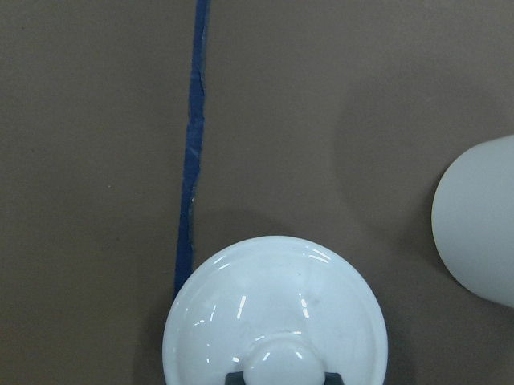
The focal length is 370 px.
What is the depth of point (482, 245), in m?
0.18
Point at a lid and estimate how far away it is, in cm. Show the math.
Pixel: (275, 313)
Opposite edges: (170, 310), (381, 310)
Size in the image = 381 - 170 = 211 px
Physical size ~ 9.8 cm
Distance from the camera = focal length * physical size / size in the image = 370 * 9.8 / 211 = 17.2 cm
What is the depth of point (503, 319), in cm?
22.5
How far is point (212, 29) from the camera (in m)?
0.22
